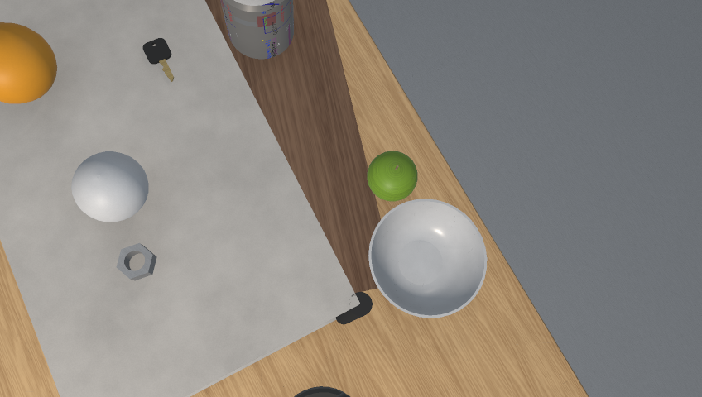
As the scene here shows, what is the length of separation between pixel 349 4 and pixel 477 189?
74.3 centimetres

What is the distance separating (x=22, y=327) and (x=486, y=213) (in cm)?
104.2

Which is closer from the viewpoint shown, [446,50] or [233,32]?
[233,32]

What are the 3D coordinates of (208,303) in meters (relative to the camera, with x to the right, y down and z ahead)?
(-0.118, 0.086, 0.447)

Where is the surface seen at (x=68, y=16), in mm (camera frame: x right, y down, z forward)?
(-262, -169, 503)

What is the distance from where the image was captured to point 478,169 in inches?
55.02

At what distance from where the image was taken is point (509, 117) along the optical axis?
4.734ft

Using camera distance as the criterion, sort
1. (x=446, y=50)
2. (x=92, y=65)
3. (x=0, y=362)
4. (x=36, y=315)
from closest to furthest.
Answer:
(x=36, y=315)
(x=92, y=65)
(x=0, y=362)
(x=446, y=50)

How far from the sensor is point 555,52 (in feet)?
4.945

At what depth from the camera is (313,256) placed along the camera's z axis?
1.521 ft

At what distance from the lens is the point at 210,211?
0.467 m

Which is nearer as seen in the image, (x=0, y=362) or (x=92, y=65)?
(x=92, y=65)

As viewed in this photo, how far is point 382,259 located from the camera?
657mm

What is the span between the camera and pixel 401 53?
146.6cm

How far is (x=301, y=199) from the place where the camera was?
0.476 metres

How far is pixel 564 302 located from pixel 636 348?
0.201 metres

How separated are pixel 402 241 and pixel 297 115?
215 millimetres
